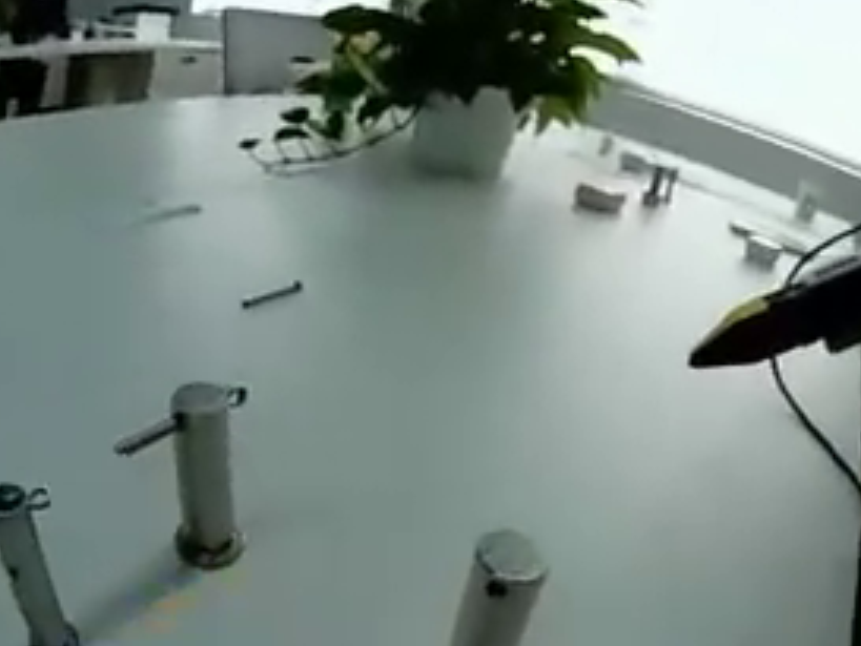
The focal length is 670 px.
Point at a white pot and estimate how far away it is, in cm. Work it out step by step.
Location: (462, 137)
Opposite edges: (414, 135), (512, 135)
Size in pixels = 512 − 414 = 98 px
True size ≈ 13.0 cm
Depth = focal length × true size ÷ size in pixels = 670 × 13.0 ÷ 98 = 88.9 cm
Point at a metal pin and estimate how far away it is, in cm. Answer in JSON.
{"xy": [7, 505], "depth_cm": 13.1}
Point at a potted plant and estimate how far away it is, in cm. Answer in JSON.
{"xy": [484, 42], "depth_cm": 73.9}
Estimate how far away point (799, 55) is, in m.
1.986
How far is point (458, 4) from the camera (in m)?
0.736
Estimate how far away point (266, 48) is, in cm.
147.0
